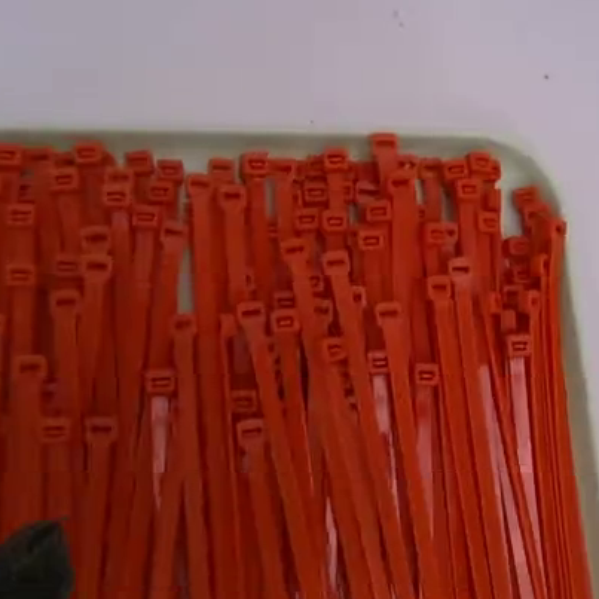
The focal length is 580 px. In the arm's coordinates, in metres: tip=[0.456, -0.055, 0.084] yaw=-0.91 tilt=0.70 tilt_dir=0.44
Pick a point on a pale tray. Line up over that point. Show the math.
Pale tray: pixel (575, 418)
Where the gripper would land: (297, 509)
Offset right in the picture ~ 0.105 m
Offset up in the picture ~ 0.031 m
Picture right, in the arm's axes = (cos(yaw), sin(yaw)) = (cos(-0.91), sin(-0.91)) = (0.614, -0.790)
Picture up, in the arm's axes = (-sin(yaw), cos(yaw)) = (0.790, 0.614)
Move = offset right * picture right + offset up * picture up = 0.105 * (0.614, -0.790) + 0.031 * (0.790, 0.614) = (0.089, -0.064) m
New position = tip + move = (0.456, -0.055) + (0.089, -0.064) = (0.545, -0.119) m
Distance to move = sqrt(0.089**2 + (-0.064)**2) = 0.110 m
Already lined up (within 0.02 m)? 0.110 >= 0.02, so no
